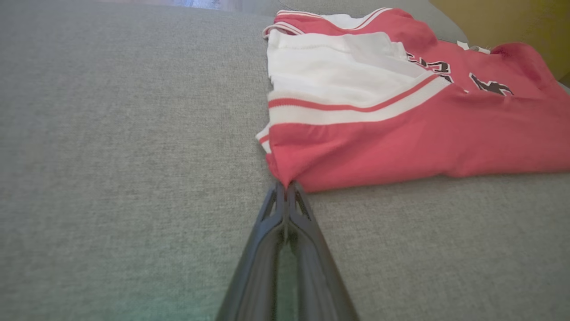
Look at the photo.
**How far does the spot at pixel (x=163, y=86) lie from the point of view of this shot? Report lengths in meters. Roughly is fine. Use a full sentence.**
The depth of the spot at pixel (x=163, y=86) is 0.14 m.

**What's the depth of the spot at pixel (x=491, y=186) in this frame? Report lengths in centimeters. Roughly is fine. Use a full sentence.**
The spot at pixel (x=491, y=186) lies at roughly 14 cm from the camera.

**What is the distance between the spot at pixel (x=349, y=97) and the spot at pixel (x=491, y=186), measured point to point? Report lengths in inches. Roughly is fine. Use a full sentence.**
The spot at pixel (x=491, y=186) lies at a distance from the spot at pixel (x=349, y=97) of about 4 in.

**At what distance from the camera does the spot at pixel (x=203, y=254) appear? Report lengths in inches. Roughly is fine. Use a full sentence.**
The spot at pixel (x=203, y=254) has a depth from the camera of 3 in.

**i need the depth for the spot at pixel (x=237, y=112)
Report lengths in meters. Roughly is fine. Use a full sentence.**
The spot at pixel (x=237, y=112) is at a depth of 0.13 m.

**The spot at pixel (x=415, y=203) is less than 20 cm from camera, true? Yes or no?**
Yes.

